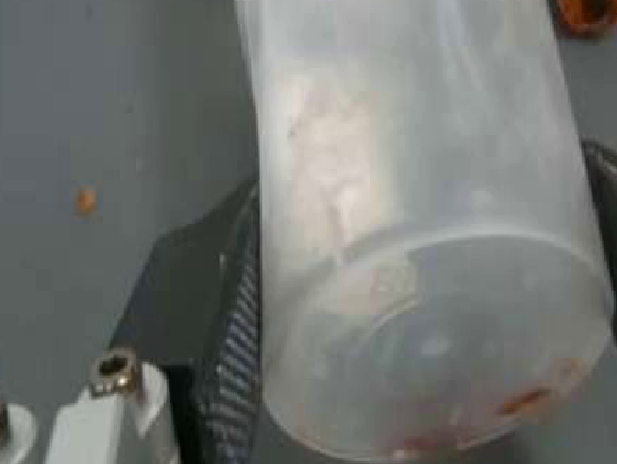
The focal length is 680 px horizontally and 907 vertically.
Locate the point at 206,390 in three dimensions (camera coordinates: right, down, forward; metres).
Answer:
(-0.012, 0.014, 0.085)

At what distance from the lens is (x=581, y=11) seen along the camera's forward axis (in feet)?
0.63

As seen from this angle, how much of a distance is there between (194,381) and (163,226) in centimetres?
8.0

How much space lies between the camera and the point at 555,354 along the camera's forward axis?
0.334ft

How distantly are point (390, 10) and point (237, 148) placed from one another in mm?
78

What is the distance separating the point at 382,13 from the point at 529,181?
1.15 inches

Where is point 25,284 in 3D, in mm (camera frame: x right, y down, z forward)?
(-60, 8, 152)

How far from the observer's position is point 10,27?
0.20 m

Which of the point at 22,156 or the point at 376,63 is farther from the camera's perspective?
the point at 22,156

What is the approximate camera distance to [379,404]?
0.10 m

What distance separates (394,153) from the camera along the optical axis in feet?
0.31

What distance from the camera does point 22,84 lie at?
0.19 meters

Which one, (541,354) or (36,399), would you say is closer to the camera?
(541,354)

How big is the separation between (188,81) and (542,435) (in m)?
0.11

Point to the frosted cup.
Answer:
[392, 50]

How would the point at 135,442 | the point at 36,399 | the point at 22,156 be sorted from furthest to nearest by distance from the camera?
the point at 22,156
the point at 36,399
the point at 135,442

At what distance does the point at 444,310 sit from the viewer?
9.4cm

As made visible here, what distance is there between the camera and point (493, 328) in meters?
0.10
